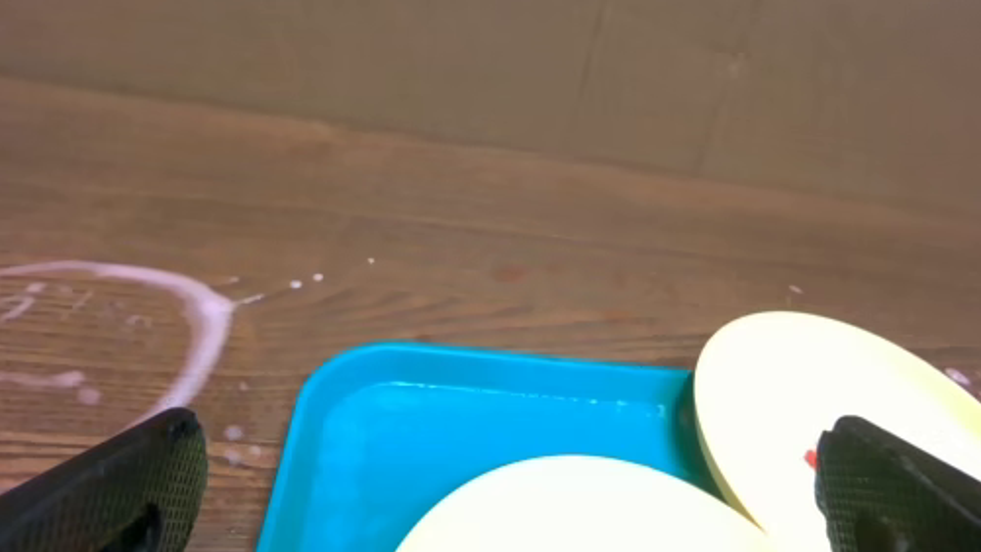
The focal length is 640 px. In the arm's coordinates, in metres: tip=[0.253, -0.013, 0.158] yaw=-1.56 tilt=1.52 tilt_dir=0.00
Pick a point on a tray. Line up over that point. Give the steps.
Tray: pixel (357, 435)
Going straight down, the gripper lands: below the picture
Error right in the picture ≈ -0.035 m
Error up in the picture ≈ 0.141 m
Picture right, in the arm's axes = (cos(yaw), sin(yaw)) = (cos(-1.56), sin(-1.56)) = (0.011, -1.000)
Picture up, in the arm's axes = (-sin(yaw), cos(yaw)) = (1.000, 0.011)
Move = error right * picture right + error up * picture up = -0.035 * (0.011, -1.000) + 0.141 * (1.000, 0.011) = (0.141, 0.037) m
Target = tip + move = (0.253, -0.013) + (0.141, 0.037) = (0.394, 0.024) m
Distance to move = sqrt(0.141^2 + 0.037^2) = 0.146 m
Lined up already (within 0.02 m)? 0.146 >= 0.02, so no
